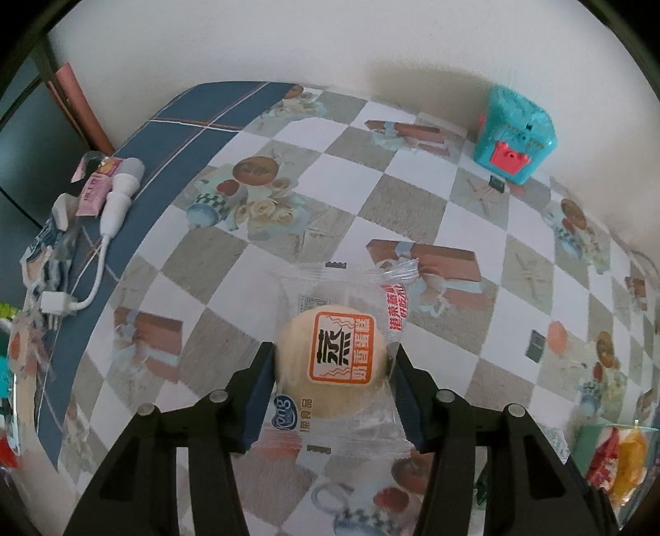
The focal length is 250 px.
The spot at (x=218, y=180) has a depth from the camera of 0.229 metres.
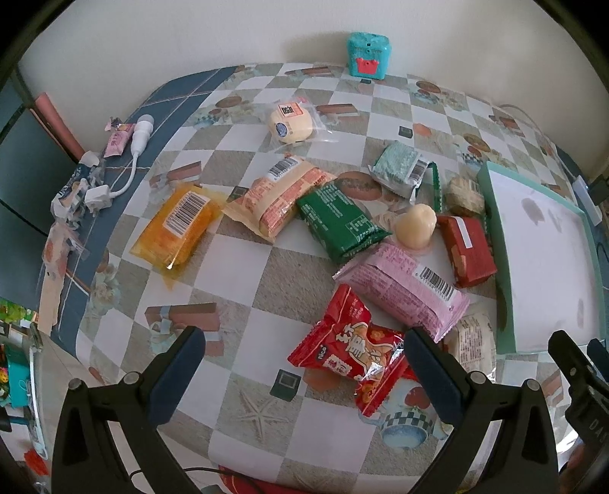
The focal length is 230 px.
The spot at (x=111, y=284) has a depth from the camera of 0.227 metres.
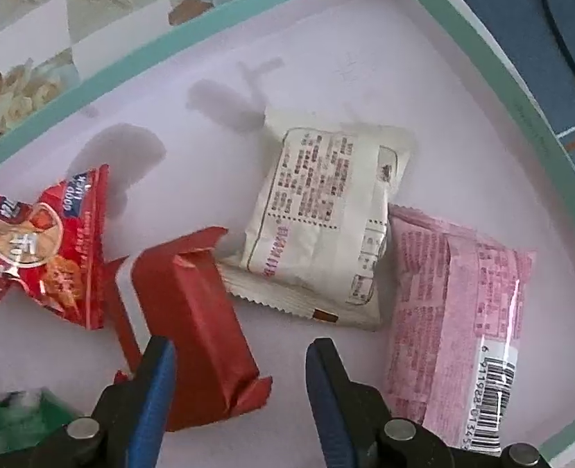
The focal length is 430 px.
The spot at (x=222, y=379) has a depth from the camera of 0.141 metres.
